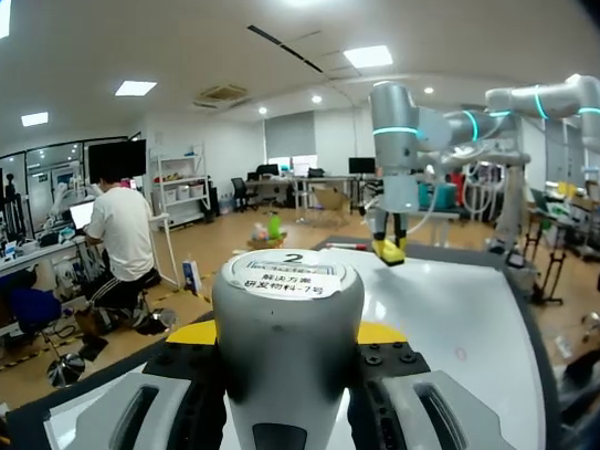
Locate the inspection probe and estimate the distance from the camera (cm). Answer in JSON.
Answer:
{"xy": [285, 373], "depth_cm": 6.3}

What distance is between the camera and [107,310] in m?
1.260

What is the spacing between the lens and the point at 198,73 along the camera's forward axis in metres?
2.704

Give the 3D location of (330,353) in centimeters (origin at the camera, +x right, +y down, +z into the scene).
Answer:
(1.0, 4.1, 6.6)

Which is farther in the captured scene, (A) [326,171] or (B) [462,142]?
(A) [326,171]

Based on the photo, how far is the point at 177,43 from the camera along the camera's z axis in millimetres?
1774

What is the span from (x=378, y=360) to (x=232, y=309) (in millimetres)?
51

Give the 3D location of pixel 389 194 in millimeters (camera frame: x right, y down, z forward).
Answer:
(188, -64, 464)

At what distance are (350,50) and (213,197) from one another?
13.505 feet

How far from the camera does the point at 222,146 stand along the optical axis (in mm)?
5237

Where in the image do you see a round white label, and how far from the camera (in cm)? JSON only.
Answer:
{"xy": [287, 275], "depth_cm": 7.4}

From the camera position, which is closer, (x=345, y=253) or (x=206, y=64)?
(x=345, y=253)

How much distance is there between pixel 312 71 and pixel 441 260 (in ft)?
11.820

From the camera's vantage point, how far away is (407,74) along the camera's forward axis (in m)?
2.944

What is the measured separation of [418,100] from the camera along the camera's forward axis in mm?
3974

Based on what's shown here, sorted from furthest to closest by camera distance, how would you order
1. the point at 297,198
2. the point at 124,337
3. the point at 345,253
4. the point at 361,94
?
the point at 297,198 → the point at 361,94 → the point at 124,337 → the point at 345,253

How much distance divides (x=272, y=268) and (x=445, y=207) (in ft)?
5.530

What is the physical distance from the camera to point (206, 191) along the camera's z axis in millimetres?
4806

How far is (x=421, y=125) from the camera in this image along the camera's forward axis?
1.415 feet
